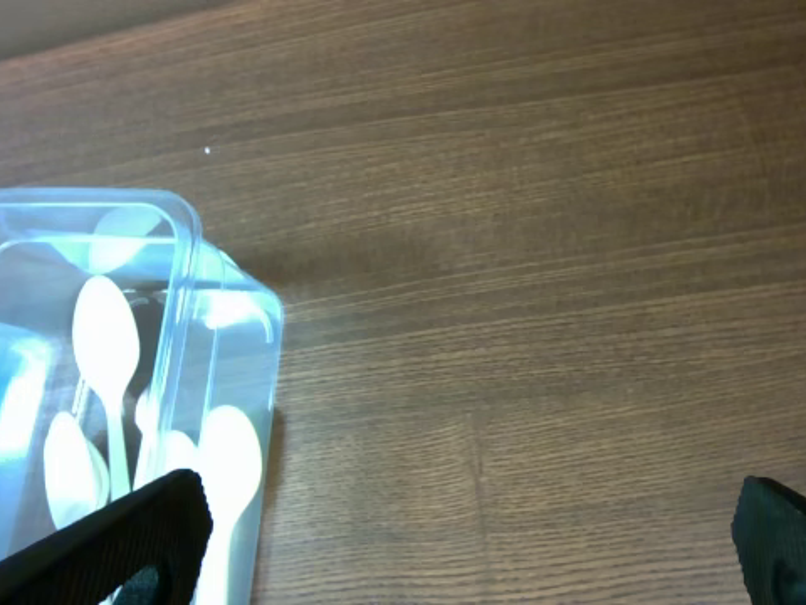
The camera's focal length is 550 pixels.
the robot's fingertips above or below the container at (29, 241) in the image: below
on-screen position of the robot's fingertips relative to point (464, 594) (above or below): above
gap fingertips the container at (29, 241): 25.2 cm
